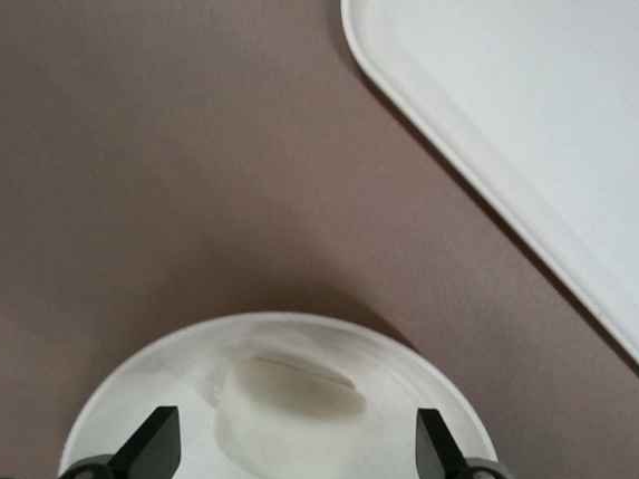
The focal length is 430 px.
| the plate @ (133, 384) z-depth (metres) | 0.181 |
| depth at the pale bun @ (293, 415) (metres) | 0.195 |
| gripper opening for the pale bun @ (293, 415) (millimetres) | 70 |
